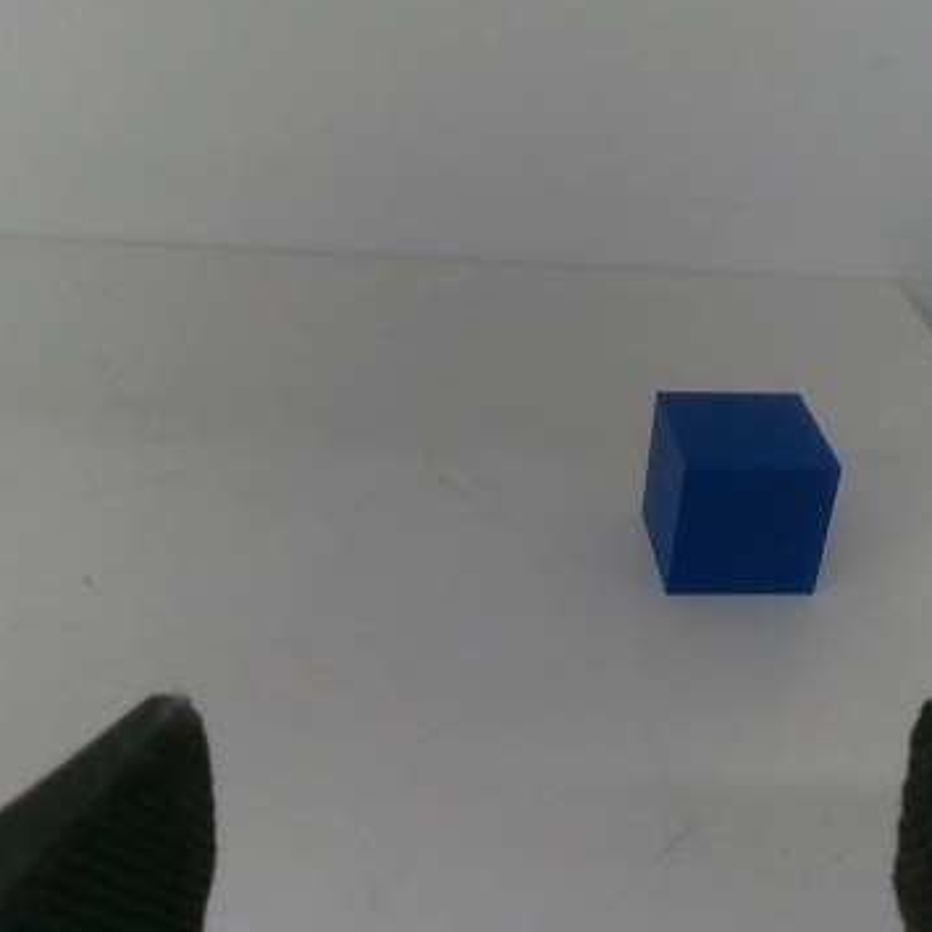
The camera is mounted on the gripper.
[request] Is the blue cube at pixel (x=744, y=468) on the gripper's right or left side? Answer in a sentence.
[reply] The side of the gripper that the blue cube at pixel (x=744, y=468) is on is the right.
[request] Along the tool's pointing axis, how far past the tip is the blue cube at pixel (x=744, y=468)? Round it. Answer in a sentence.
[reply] To be level with the blue cube at pixel (x=744, y=468), the gripper must still advance 10 in.
